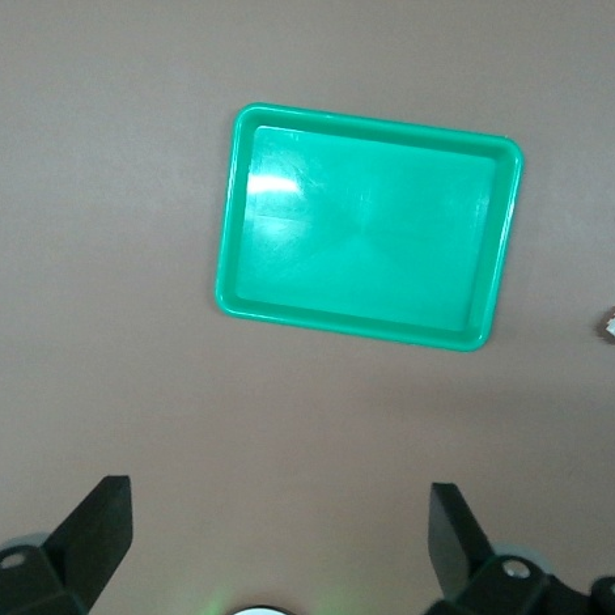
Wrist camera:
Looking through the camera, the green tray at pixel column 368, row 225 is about 621 mm away.
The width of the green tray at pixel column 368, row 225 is 334 mm.
